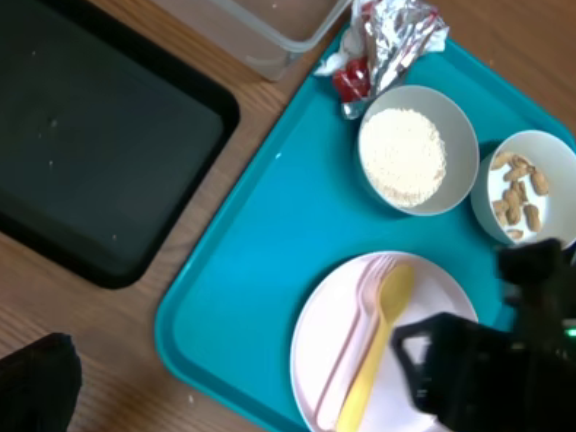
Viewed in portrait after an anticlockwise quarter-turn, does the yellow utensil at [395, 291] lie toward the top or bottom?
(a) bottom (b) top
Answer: (b) top
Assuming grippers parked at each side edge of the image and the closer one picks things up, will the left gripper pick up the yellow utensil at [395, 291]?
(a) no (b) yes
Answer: (a) no
